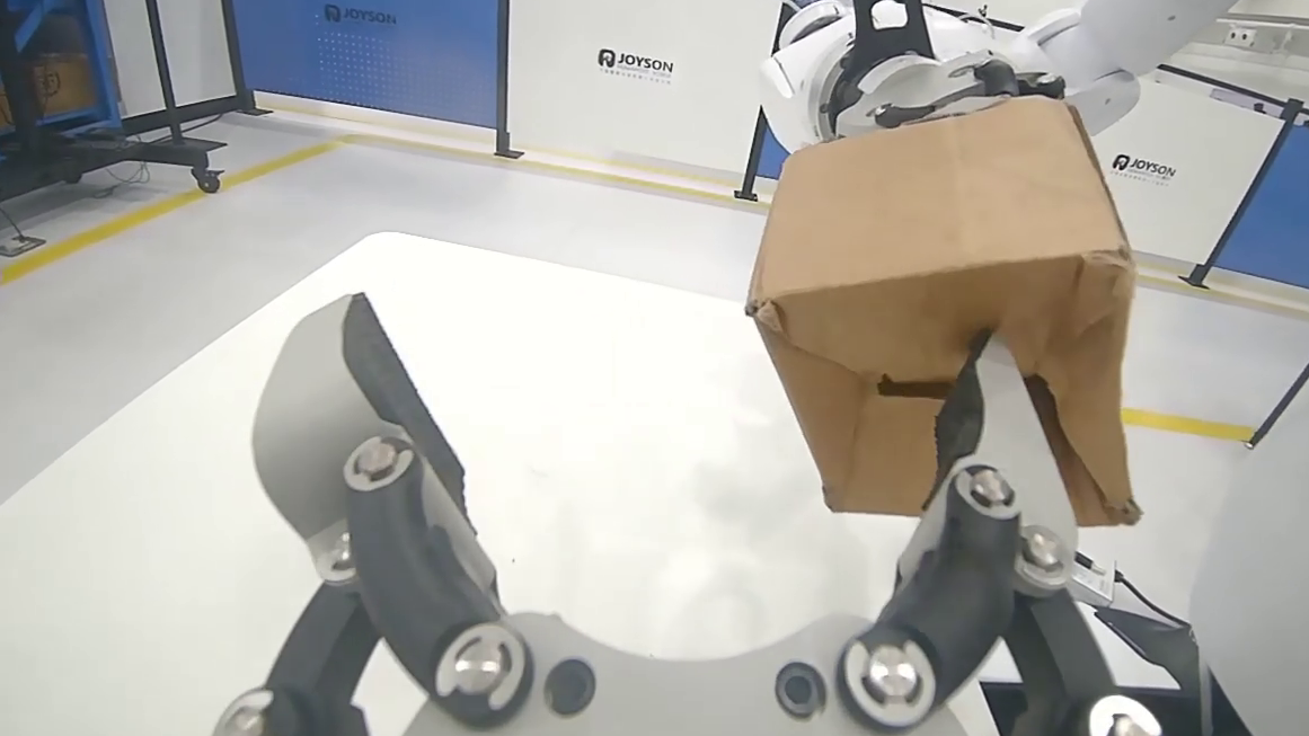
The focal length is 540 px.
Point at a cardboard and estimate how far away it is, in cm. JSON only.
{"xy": [904, 242], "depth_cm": 12.0}
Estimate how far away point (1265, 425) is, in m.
1.787
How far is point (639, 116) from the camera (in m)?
2.988
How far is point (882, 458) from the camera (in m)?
0.152
